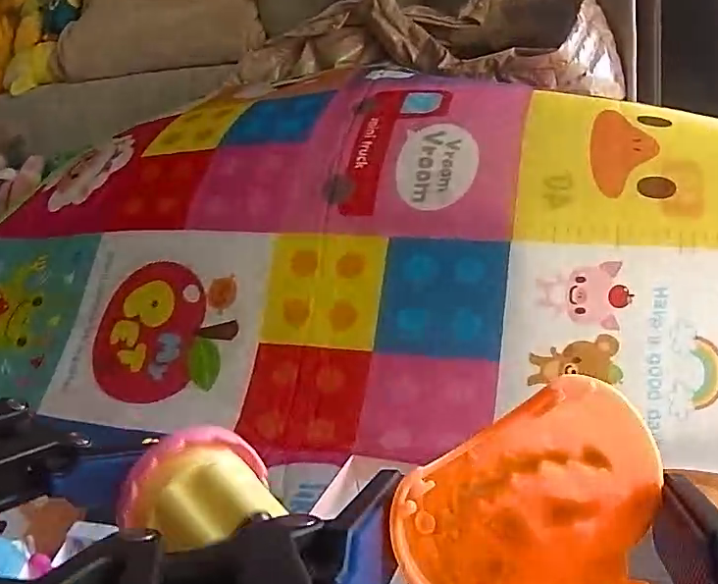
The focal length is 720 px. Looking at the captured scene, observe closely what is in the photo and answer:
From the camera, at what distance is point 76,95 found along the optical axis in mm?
1406

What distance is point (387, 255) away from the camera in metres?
0.610

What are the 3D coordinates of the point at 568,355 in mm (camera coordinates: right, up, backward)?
(159, -49, -539)

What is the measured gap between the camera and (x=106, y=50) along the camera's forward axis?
54.39 inches

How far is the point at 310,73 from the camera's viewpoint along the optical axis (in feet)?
3.071

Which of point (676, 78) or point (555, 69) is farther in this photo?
point (676, 78)

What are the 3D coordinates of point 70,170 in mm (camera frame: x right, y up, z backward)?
(-346, 140, -809)

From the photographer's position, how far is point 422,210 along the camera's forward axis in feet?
2.019

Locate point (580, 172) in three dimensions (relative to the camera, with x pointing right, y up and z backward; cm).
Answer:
(18.3, 10.2, -58.7)

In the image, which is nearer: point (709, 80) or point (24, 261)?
point (24, 261)

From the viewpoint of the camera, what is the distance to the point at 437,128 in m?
0.650

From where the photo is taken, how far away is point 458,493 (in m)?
0.127

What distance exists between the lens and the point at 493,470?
0.417ft

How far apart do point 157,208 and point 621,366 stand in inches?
18.08

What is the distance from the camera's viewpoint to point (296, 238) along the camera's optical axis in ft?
2.102

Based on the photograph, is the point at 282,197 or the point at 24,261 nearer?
the point at 282,197

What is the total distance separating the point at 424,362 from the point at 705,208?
0.260m

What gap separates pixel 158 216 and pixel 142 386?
0.172m

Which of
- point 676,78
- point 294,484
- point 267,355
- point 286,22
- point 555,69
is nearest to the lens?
point 294,484

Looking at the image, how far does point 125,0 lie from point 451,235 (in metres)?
1.140

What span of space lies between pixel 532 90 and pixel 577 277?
8.77 inches

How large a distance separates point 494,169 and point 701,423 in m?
0.272

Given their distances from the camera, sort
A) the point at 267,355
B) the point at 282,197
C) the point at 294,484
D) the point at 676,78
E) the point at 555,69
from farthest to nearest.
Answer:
the point at 676,78, the point at 555,69, the point at 282,197, the point at 267,355, the point at 294,484
